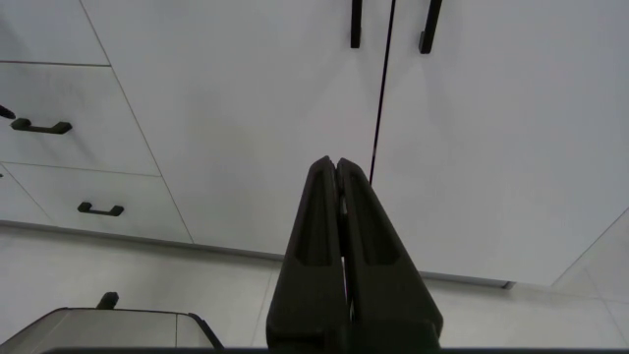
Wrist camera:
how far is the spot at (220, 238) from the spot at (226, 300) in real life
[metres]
Around 0.158 m, point to point.
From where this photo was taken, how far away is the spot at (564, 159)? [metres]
I'd say 0.415 m.
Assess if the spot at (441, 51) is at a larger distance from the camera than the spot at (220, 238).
No.
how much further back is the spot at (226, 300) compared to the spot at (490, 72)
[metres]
0.379 m more distance.
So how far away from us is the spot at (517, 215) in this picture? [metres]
0.495 m from the camera.
